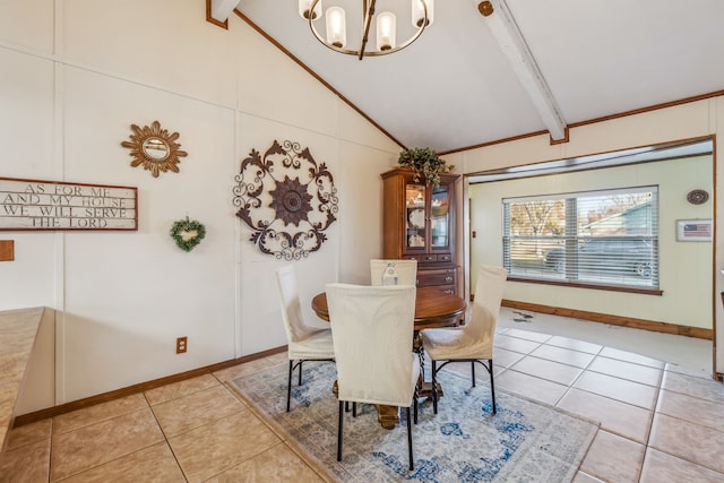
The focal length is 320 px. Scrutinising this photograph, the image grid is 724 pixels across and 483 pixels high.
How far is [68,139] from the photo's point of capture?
2139 millimetres

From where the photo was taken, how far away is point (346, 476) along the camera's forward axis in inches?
62.9

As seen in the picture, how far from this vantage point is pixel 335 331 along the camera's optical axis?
1649 mm

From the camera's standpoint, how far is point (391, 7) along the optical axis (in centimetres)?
255

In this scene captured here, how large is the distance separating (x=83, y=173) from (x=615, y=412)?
397cm

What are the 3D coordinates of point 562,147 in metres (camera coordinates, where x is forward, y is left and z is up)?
(3.30, -2.07, 0.97)

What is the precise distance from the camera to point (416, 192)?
3.78m

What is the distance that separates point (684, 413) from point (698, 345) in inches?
78.9

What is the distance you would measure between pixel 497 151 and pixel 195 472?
13.0 ft

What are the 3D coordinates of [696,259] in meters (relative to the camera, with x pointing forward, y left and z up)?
(3.75, -3.91, -0.21)

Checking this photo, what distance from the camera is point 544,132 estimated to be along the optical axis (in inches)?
134

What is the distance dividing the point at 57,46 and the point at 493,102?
3.51 meters

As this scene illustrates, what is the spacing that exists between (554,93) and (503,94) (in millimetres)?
429

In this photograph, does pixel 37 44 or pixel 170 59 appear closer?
pixel 37 44

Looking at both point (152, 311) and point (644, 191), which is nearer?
point (152, 311)

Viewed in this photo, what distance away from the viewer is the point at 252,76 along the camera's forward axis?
2.96 meters

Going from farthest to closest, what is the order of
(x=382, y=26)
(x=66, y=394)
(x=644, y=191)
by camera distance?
1. (x=644, y=191)
2. (x=66, y=394)
3. (x=382, y=26)

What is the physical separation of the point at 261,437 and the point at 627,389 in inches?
107

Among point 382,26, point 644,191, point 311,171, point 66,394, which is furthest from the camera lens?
point 644,191

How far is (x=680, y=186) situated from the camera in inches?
150

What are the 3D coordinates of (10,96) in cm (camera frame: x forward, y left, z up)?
(197, 216, 89)

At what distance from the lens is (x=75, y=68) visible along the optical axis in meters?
2.16

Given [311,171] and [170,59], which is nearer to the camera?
[170,59]
